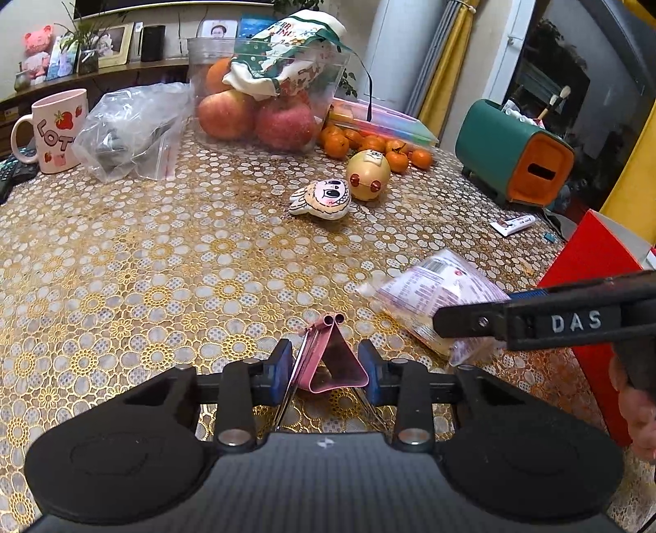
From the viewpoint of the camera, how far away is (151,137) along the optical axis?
0.268 meters

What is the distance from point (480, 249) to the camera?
11.97 inches

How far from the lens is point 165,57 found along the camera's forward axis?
120.4 centimetres

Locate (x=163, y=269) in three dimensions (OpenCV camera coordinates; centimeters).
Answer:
(-11.3, -0.3, 19.5)

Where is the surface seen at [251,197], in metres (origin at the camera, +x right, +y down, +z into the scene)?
(-0.070, -0.072, 0.281)

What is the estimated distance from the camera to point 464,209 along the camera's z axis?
37.3cm

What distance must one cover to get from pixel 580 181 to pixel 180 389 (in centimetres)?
307.7

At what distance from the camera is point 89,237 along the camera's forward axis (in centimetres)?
19.8

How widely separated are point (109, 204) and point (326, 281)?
0.218m

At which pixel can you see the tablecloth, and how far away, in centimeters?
[164, 254], 20.4 centimeters

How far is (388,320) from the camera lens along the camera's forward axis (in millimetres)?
204

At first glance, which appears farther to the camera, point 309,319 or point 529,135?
point 529,135

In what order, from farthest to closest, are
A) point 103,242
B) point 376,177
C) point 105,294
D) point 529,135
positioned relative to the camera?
1. point 529,135
2. point 376,177
3. point 103,242
4. point 105,294

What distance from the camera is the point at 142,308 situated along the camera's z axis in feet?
0.548

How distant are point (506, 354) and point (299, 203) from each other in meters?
0.212

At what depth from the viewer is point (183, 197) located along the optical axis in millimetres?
262

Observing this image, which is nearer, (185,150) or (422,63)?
(185,150)

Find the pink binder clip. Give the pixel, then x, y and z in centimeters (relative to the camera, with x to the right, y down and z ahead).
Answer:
(332,361), at (0.3, 3.8, 12.8)

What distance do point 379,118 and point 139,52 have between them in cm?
155.7
